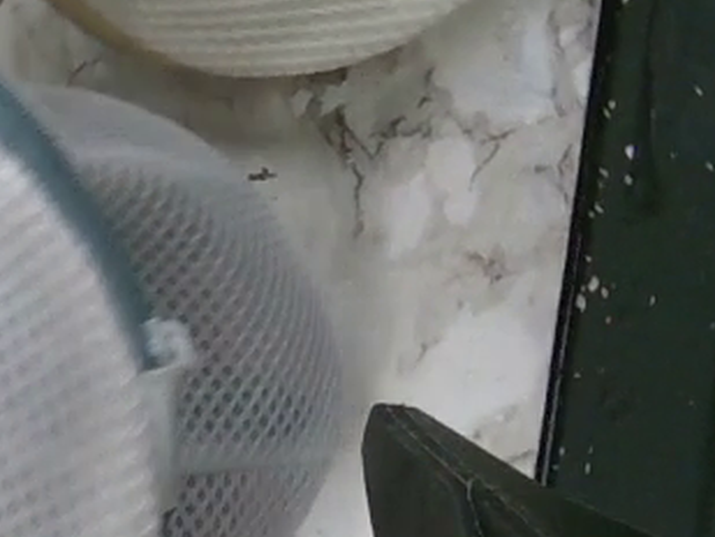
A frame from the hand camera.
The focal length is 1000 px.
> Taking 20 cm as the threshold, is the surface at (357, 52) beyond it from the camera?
yes
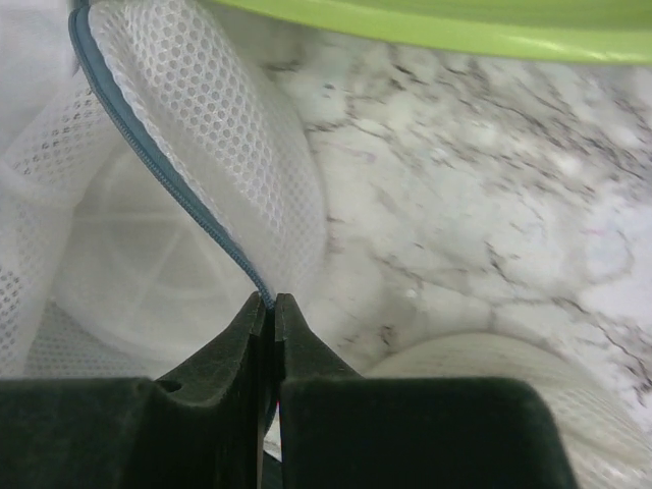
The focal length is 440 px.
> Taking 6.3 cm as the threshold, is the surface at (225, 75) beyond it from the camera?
yes
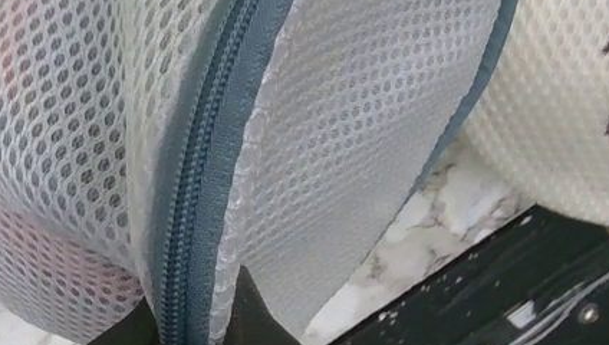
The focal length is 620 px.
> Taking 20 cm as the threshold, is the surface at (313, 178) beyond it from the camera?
no
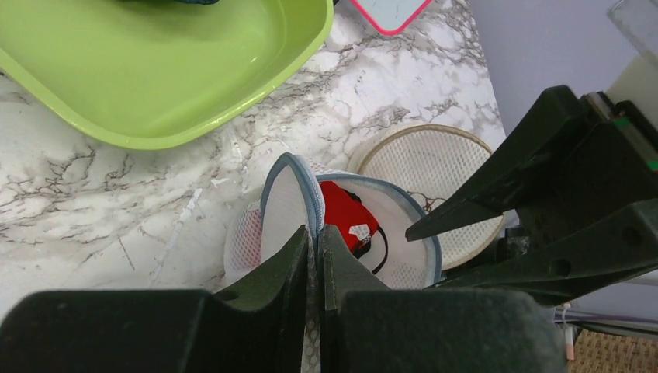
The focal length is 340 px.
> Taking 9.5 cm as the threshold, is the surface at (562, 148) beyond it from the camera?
yes
